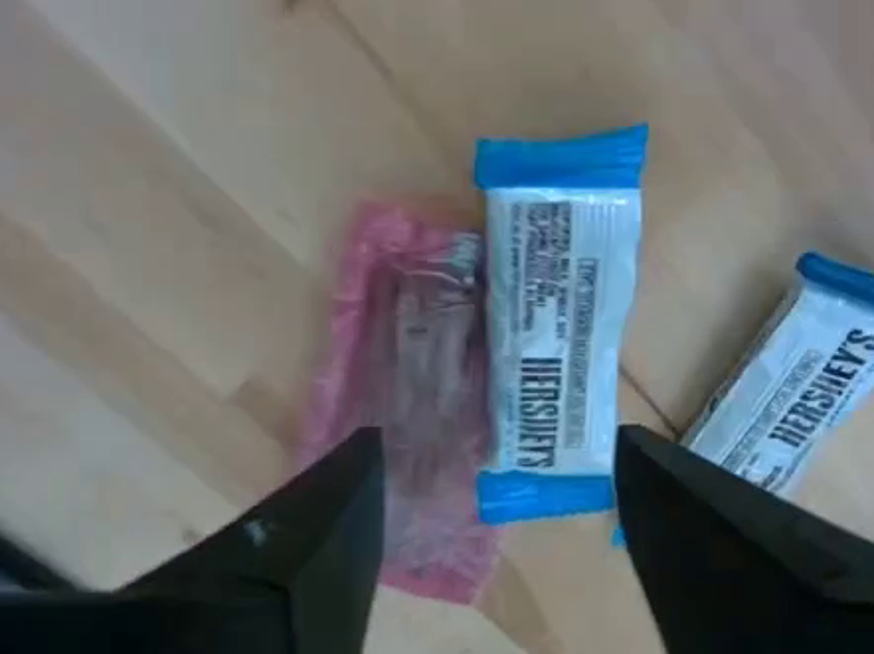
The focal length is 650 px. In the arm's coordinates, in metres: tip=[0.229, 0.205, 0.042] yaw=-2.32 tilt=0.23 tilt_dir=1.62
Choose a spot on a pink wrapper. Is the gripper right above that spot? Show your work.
Pink wrapper: pixel (410, 413)
Going straight down, the gripper lands at: (532, 356)
Offset right in the image ≈ -0.028 m
Offset up in the image ≈ -0.021 m
Image right, in the arm's axes = (cos(yaw), sin(yaw)) = (cos(-2.32), sin(-2.32)) = (-0.681, -0.732)
Image up, in the arm's axes = (-sin(yaw), cos(yaw)) = (0.732, -0.681)
Move = offset right × image right + offset up × image up = -0.028 × (-0.681, -0.732) + (-0.021) × (0.732, -0.681) = (0.004, 0.035) m
Goal = tip + move = (0.229, 0.205) + (0.004, 0.035) = (0.233, 0.240) m
Length of the move = √(0.004² + 0.035²) = 0.035 m
Lined up (within 0.02 m)? 0.035 ≥ 0.02, so no
